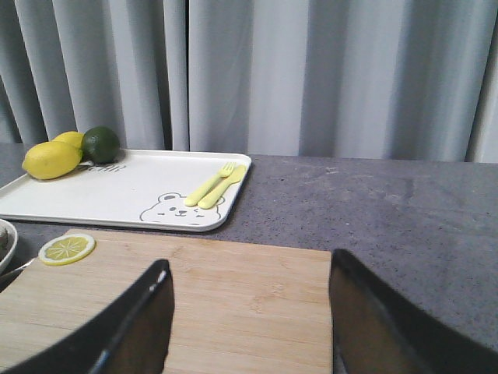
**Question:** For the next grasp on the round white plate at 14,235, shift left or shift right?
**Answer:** Left.

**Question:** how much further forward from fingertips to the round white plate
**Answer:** 0.295 meters.

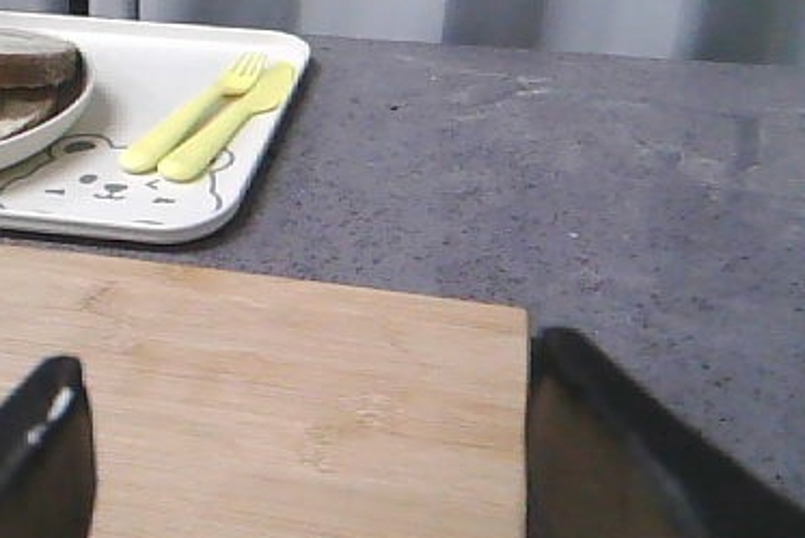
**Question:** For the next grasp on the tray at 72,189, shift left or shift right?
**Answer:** Left.

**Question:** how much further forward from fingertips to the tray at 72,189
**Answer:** 0.400 meters.

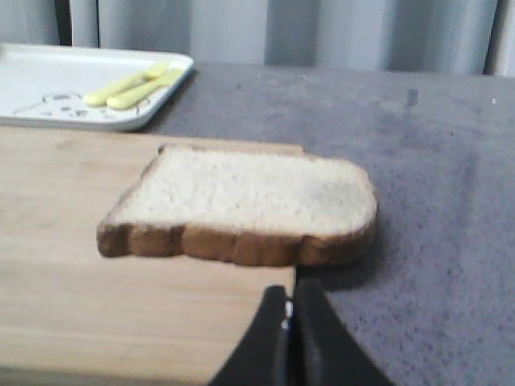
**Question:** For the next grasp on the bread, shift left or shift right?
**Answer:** Left.

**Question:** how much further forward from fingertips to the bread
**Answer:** 0.160 meters.

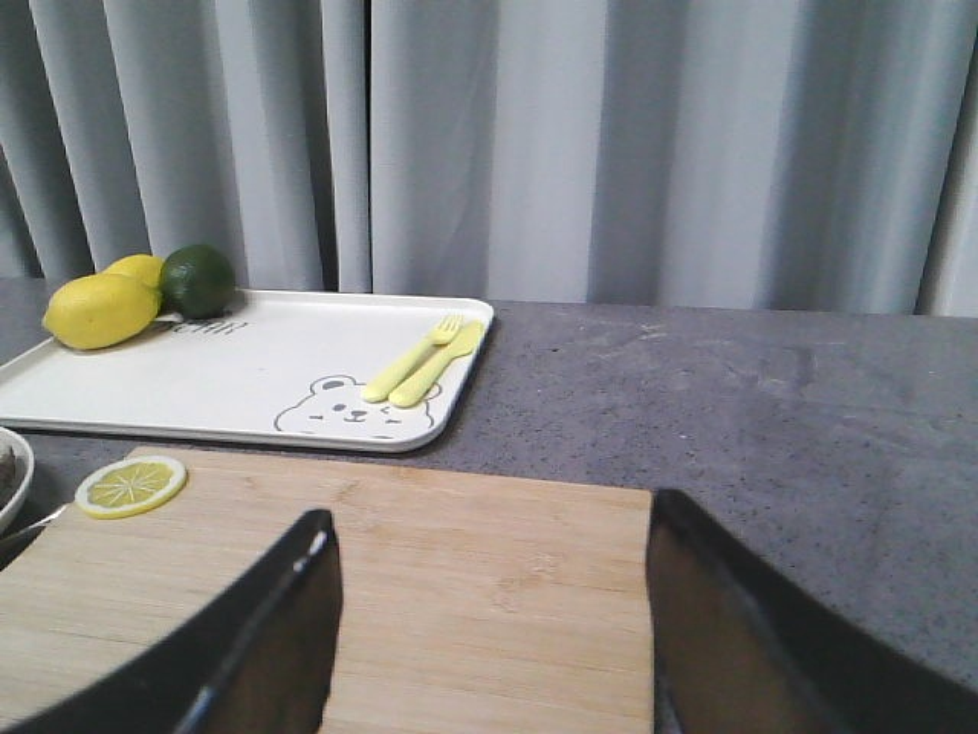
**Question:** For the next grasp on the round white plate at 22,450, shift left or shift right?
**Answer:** Left.

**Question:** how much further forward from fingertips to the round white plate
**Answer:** 0.301 meters.

